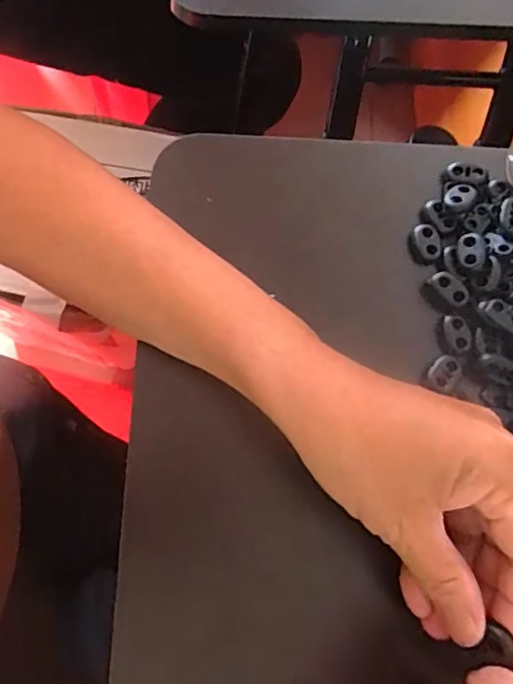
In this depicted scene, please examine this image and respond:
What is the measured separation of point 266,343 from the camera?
24.6 centimetres

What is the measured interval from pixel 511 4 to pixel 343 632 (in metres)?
0.39

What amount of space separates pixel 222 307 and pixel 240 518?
12.5 cm

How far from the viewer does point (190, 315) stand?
25.0 centimetres

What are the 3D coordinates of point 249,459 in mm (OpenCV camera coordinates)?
(-6, 60, 322)

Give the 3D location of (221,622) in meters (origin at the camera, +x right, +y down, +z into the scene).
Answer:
(-0.020, 0.129, 0.294)

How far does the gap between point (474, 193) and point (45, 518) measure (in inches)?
15.05

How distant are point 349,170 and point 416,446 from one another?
162mm

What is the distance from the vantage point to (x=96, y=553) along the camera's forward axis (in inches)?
17.75

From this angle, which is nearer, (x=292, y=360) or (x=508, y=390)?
(x=292, y=360)

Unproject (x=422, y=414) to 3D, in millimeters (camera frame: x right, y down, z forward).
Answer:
(65, 26, 247)

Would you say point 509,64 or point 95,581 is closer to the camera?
point 95,581

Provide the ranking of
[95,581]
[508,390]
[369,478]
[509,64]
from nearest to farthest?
[369,478]
[508,390]
[95,581]
[509,64]

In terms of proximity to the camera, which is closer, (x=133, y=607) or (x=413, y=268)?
(x=133, y=607)

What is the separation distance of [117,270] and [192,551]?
149 millimetres

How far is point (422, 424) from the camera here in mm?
244

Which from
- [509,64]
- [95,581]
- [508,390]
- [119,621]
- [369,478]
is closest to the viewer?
[369,478]

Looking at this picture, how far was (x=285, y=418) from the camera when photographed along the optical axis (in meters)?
0.25

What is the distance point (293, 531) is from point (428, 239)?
0.17 metres

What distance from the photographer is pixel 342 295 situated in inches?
12.91

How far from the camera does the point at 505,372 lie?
0.31m

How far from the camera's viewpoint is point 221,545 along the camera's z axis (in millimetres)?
309

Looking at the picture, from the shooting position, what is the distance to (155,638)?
0.929 feet
